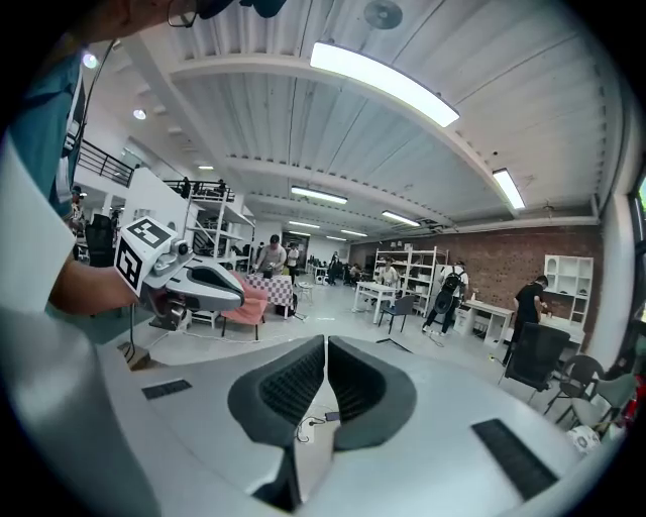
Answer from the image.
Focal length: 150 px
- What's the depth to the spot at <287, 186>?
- about 3.81 m
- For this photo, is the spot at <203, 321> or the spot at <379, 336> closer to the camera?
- the spot at <203, 321>
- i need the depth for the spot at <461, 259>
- about 3.59 m
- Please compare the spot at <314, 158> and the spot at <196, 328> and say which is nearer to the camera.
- the spot at <196, 328>
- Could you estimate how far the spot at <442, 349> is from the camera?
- about 2.13 m
